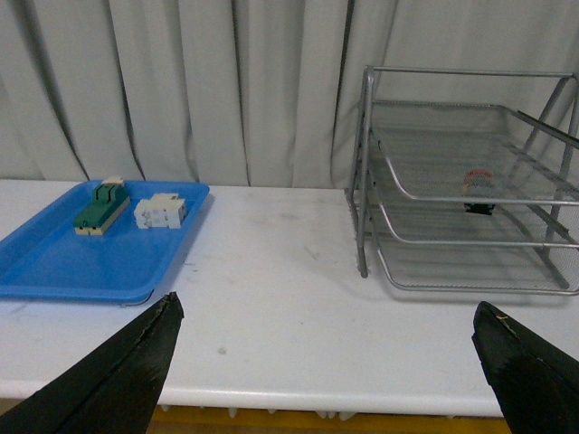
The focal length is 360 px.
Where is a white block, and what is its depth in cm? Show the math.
Location: (160, 211)
Edge pixels: (135, 210), (185, 210)
Size in the image = 185 - 135 = 50 px
True size ≈ 8.4 cm
Distance from the camera = focal length * true size / size in the image = 360 * 8.4 / 50 = 60.5 cm
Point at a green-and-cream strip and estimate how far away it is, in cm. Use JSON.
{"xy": [102, 206], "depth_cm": 62.8}
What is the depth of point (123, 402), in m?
0.073
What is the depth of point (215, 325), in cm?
43.4
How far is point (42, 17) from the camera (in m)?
0.579
